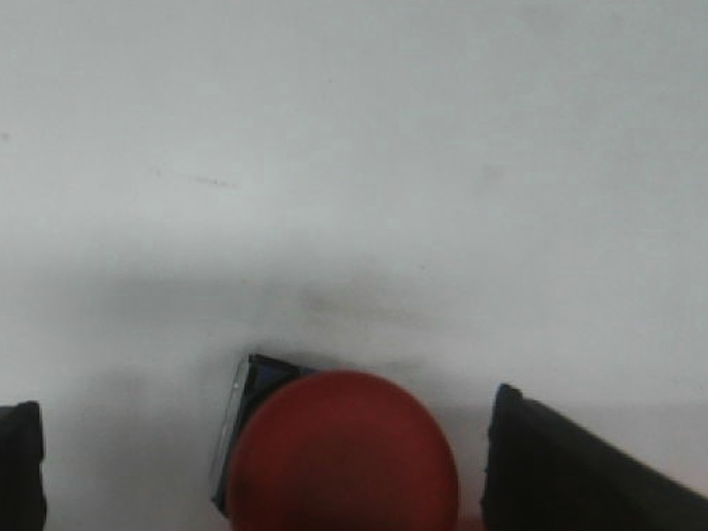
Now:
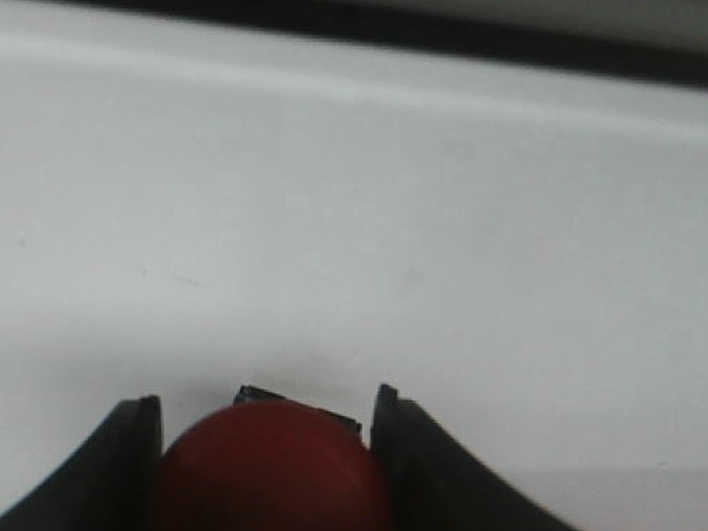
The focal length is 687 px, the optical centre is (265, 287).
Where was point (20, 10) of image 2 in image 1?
out of view
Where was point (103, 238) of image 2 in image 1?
[110, 129]
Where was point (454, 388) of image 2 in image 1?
[542, 310]
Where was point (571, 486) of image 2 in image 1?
[680, 425]
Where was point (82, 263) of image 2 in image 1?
[86, 161]
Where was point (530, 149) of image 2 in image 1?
[639, 12]
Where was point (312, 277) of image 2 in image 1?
[369, 176]
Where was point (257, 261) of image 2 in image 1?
[301, 158]
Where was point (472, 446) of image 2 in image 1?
[563, 378]
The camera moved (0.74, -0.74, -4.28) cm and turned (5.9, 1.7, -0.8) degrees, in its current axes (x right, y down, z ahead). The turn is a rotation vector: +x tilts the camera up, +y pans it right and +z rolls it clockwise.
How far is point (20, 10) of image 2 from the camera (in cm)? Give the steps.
In image 1: out of view, so can't triangulate
Depth by eye ~ 24.0 cm
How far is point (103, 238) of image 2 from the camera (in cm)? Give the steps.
In image 1: (110, 129)
Lens distortion: small
Without the rotation = (110, 129) rotated by (-5.9, -1.7, 0.8) degrees = (93, 199)
Parallax in y = 199 - 238 = -39 px
Pixels from centre = 199 - 287 = -88 px
Depth = (focal length * move down - pixels from centre * move ahead) / parallax = (687 * (-0.74) - (-88) * (-4.28)) / (-39) = (-508.38 - 376.64) / (-39) = -885.02 / (-39) = 22.7 cm
